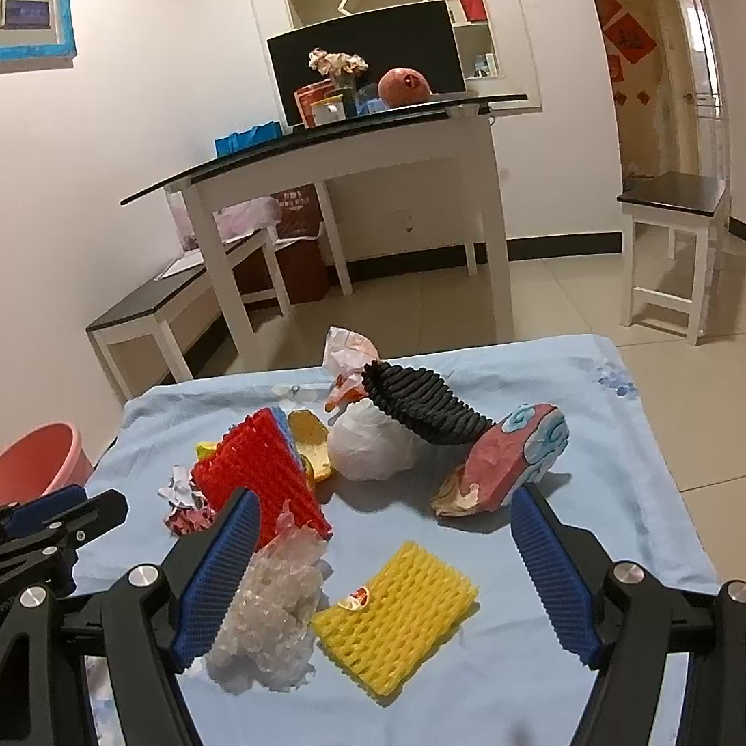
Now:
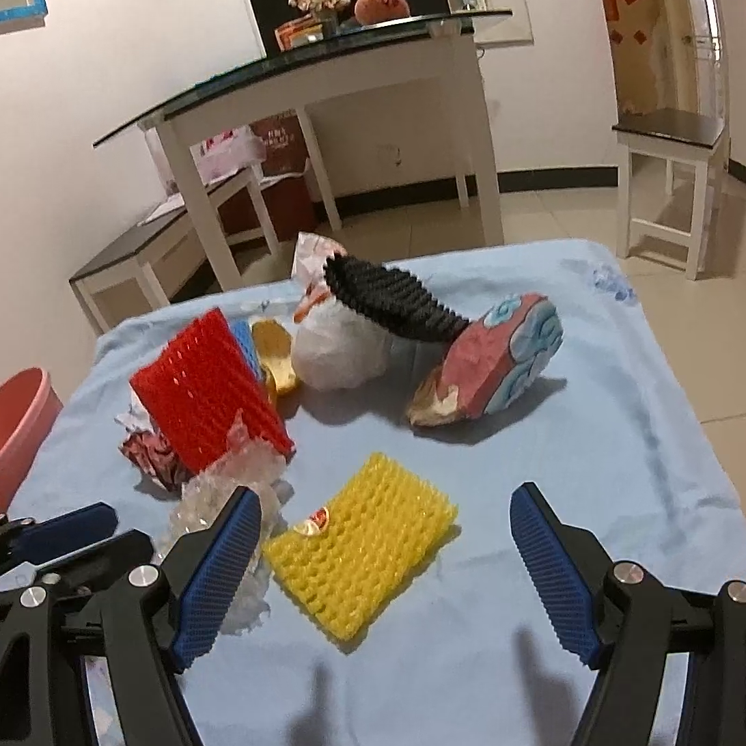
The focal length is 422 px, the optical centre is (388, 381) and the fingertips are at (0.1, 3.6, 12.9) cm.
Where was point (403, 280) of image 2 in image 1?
[429, 380]
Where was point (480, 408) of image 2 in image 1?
[497, 502]
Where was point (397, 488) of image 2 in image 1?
[427, 572]
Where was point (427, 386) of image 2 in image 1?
[451, 482]
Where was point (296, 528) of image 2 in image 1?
[341, 604]
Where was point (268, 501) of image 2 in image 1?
[313, 581]
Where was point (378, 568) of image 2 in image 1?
[412, 638]
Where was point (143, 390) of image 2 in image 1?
[203, 482]
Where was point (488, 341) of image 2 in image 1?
[506, 446]
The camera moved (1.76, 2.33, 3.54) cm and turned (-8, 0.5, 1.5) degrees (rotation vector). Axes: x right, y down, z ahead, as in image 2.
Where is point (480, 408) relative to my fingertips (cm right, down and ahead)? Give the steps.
Same point in image 1: (497, 502)
Lens distortion: too large to triangulate
Estimated depth ~ 21.5 cm
Right of the camera = (x - centre x) * depth / focal length = (480 - 388) * 21.5 / 422 = 4.7 cm
Down from the camera = (y - centre y) * depth / focal length = (408 - 381) * 21.5 / 422 = 1.4 cm
Offset = (right, down, depth) - fingertips = (4.7, 1.4, 21.5) - (0.1, 3.6, 12.9) = (4.6, -2.2, 8.6) cm
Is that point where the fingertips would close? no
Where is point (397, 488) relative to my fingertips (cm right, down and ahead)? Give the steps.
Same point in image 1: (427, 572)
Lens distortion: too large to triangulate
Estimated depth ~ 18.9 cm
Right of the camera = (x - centre x) * depth / focal length = (397 - 388) * 18.9 / 422 = 0.4 cm
Down from the camera = (y - centre y) * depth / focal length = (488 - 381) * 18.9 / 422 = 4.8 cm
Offset = (right, down, depth) - fingertips = (0.4, 4.8, 18.9) - (0.1, 3.6, 12.9) = (0.3, 1.2, 6.0) cm
Is that point where the fingertips would close? no
